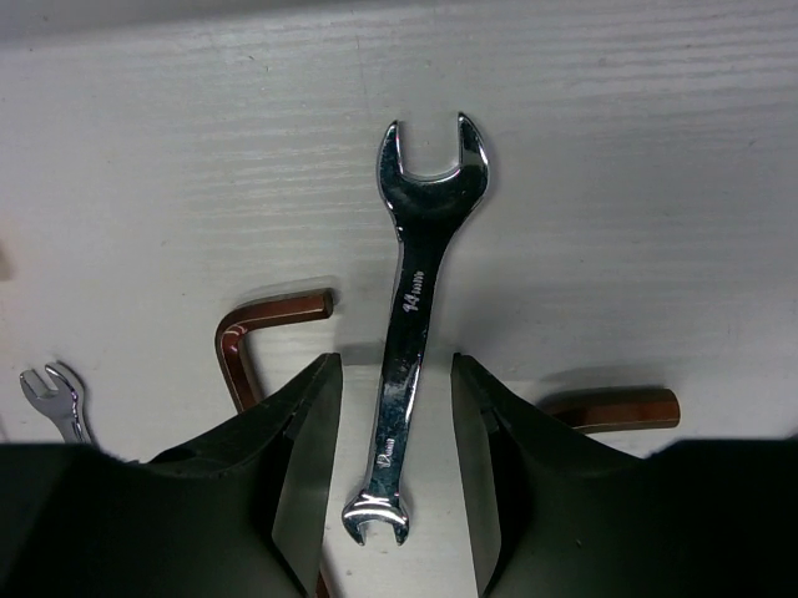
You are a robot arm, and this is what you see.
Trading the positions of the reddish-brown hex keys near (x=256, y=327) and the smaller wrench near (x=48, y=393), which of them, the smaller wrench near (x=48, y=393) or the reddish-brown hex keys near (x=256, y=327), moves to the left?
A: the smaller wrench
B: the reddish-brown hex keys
B: the reddish-brown hex keys

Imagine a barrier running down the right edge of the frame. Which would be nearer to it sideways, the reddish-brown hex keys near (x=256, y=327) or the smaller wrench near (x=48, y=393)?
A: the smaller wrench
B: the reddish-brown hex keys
B: the reddish-brown hex keys

